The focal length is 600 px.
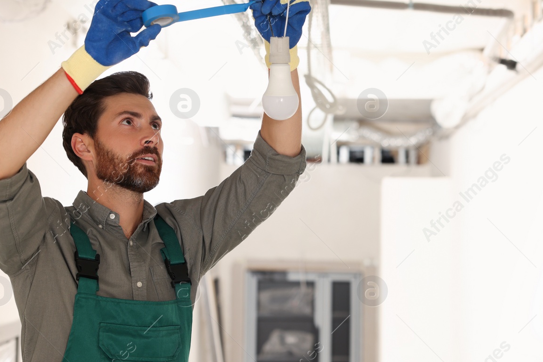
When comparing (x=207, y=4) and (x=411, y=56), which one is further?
(x=411, y=56)

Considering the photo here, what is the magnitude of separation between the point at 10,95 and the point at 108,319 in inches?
49.2

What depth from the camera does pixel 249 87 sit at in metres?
4.69

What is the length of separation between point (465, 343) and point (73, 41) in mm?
3314

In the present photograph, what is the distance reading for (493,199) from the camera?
3.59 m

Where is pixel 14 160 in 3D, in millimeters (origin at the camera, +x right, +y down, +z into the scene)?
(-441, -35, 1035)

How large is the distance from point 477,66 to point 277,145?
2.62 meters

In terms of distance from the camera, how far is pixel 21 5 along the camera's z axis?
7.01 feet

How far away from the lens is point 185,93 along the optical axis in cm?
346

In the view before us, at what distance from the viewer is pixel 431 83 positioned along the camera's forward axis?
402 cm

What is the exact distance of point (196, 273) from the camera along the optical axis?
1.36 meters

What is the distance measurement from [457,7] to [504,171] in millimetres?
948

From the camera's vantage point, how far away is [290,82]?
42.2 inches

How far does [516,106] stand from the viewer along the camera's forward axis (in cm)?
323

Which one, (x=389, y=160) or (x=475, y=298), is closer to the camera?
(x=475, y=298)

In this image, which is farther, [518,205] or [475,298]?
[475,298]

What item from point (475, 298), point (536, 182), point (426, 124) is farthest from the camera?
point (426, 124)

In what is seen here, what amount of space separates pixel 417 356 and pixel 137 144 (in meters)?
4.15

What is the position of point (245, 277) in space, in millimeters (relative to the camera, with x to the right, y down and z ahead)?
(-252, 922, 5675)

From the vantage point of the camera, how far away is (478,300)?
3.92 meters

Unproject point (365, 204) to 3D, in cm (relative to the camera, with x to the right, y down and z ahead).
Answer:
(90, 22, 572)

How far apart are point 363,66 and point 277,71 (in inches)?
129

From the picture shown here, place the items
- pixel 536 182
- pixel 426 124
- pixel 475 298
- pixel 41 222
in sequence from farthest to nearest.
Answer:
1. pixel 426 124
2. pixel 475 298
3. pixel 536 182
4. pixel 41 222
